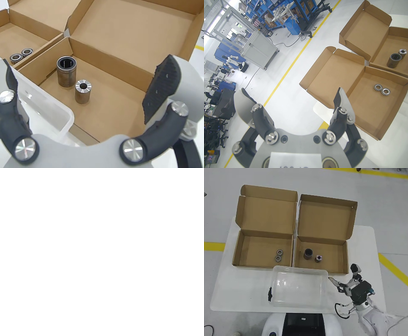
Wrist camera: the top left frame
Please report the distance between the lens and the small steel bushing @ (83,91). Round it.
34 cm.
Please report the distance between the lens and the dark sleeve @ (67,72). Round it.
35 cm.
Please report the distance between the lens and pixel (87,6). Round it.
42 cm.
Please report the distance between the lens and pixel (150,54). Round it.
38 cm.
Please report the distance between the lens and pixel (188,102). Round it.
9 cm.
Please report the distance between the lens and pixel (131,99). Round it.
40 cm.
